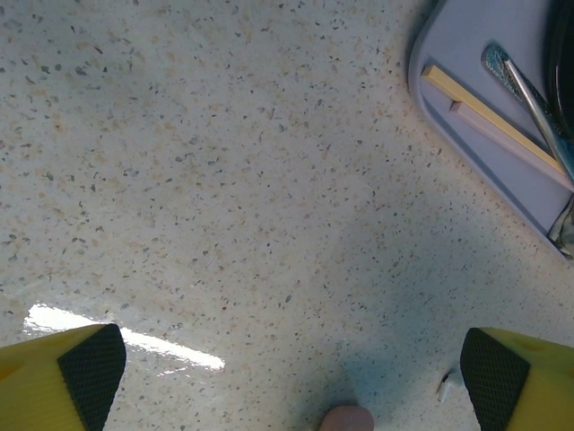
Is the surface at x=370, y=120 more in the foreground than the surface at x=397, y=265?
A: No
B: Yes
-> B
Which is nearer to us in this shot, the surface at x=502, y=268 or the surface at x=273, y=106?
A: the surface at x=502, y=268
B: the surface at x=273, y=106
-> B
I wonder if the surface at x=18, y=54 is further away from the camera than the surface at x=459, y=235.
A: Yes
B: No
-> B
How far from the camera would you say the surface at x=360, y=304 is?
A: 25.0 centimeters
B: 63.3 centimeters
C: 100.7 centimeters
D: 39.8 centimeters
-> A
